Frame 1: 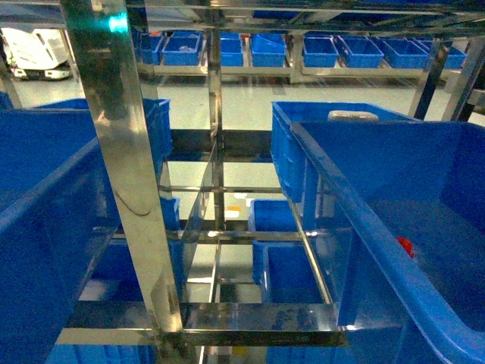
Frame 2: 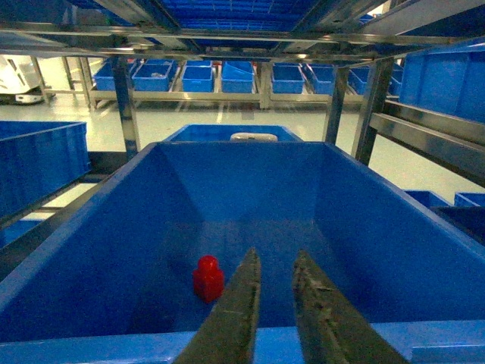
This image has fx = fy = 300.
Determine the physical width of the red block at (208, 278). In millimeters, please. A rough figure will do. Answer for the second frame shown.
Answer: 43 mm
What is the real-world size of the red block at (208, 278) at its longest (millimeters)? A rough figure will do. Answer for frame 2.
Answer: 64 mm
